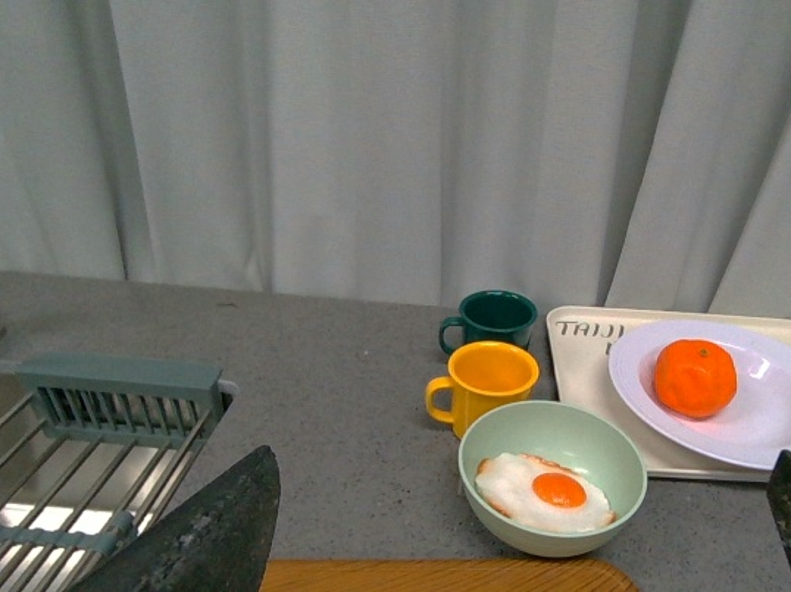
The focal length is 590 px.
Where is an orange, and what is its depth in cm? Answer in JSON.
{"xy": [696, 375], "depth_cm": 52.8}
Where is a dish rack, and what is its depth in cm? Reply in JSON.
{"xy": [102, 437], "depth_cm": 59.1}
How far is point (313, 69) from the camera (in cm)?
58.0
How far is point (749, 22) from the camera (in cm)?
52.7
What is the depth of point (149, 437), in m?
0.59
